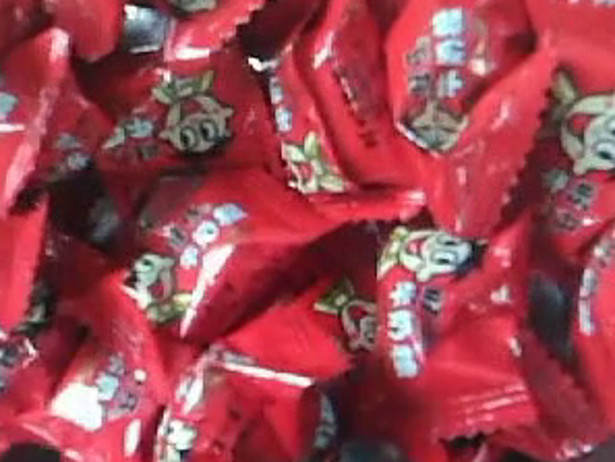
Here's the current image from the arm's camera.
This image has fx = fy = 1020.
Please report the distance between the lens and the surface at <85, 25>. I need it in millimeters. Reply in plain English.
Along the camera's viewing axis, the surface at <85, 25> is 155 mm out.
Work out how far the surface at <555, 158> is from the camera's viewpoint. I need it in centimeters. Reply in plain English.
Seen from the camera, the surface at <555, 158> lies at a depth of 15.0 cm.
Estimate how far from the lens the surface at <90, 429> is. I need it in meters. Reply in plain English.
From where the picture was taken, the surface at <90, 429> is about 0.162 m away.
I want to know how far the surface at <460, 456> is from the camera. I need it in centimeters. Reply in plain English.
The surface at <460, 456> is at a depth of 15.3 cm.
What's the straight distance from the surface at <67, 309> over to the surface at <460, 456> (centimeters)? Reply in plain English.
The estimated distance from the surface at <460, 456> to the surface at <67, 309> is 6.8 cm.
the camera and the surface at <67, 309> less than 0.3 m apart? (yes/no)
yes
